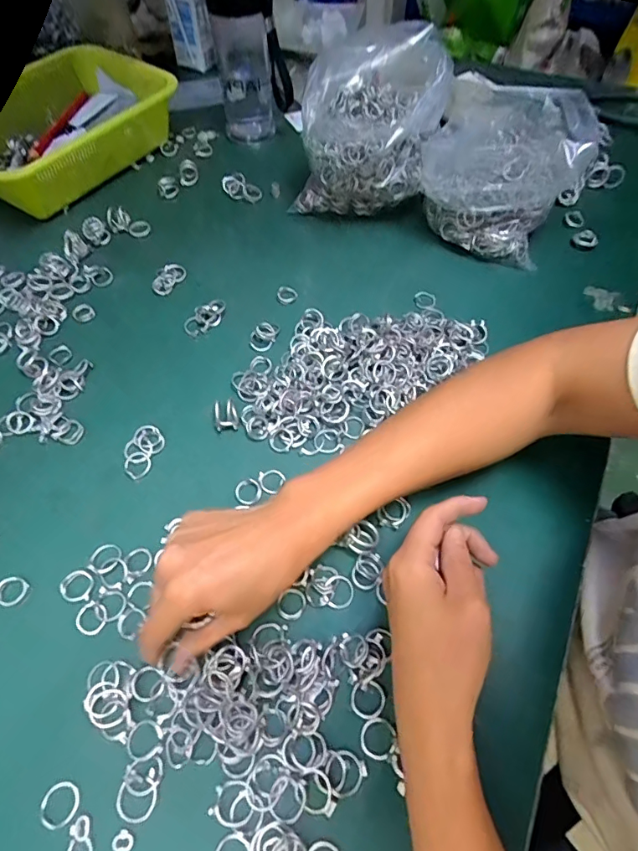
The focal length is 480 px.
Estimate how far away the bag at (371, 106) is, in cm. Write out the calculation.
Endpoints: (369, 27), (369, 215)
Physical span ≈ 20.7 cm
Apparent span = 215 - 27 = 188 px
Depth = focal length · physical span / apparent span = 480 · 20.7 / 188 = 52.9 cm
